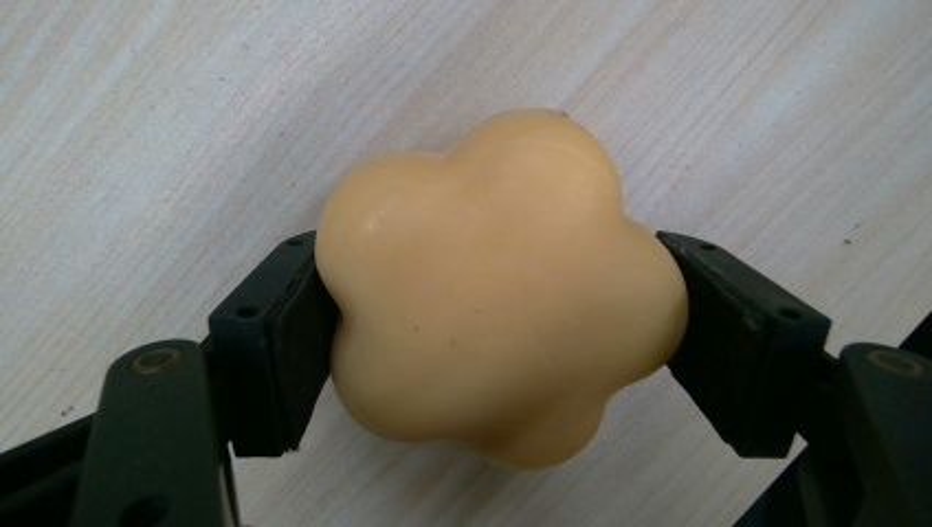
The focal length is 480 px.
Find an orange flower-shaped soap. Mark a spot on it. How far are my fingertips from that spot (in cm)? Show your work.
Where the fingertips would meet: pixel (509, 291), depth ≈ 11.2 cm
Orange flower-shaped soap: pixel (506, 288), depth ≈ 7.2 cm
Ahead = object depth - fingertip depth = 7.2 - 11.2 = -4.0 cm
Right of the fingertips ≈ -0.4 cm
Down from the fingertips ≈ -0.3 cm
Straight-line distance = √(ahead² + right² + down²) = √((-4.0)² + (-0.4)² + (-0.3)²) = 4.0 cm
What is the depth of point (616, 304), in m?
0.074
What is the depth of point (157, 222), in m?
0.111
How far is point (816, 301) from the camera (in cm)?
12.1
